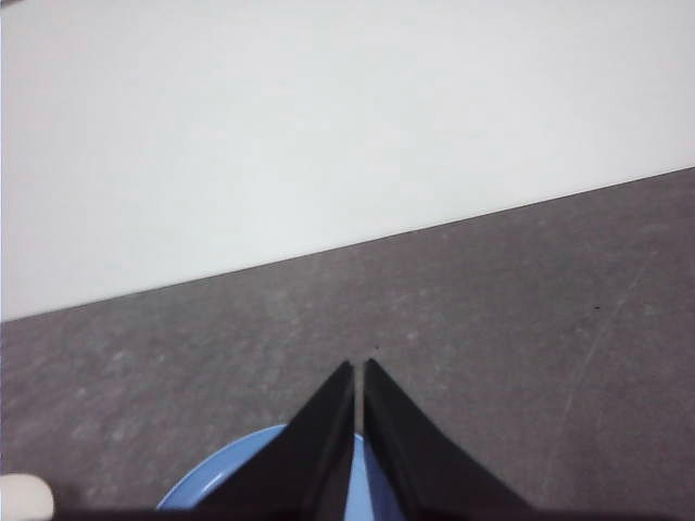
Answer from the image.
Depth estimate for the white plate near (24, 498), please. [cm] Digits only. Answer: 44.2
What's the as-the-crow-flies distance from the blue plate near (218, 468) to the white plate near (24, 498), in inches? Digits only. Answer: 7.7
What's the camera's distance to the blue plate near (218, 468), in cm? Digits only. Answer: 40.8
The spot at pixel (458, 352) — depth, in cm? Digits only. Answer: 48.5
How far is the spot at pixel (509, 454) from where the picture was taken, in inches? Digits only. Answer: 14.4
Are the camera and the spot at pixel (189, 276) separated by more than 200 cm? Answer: nope
